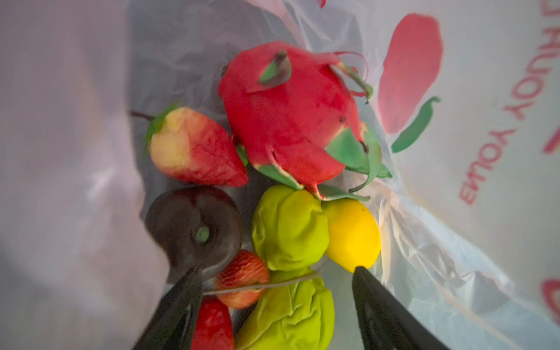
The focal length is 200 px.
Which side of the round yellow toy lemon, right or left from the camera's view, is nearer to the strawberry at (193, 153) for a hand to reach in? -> left
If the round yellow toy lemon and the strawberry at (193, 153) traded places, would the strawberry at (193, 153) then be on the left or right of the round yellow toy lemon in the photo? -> right
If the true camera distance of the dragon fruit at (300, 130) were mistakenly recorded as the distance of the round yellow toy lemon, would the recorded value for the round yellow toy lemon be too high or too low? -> too low
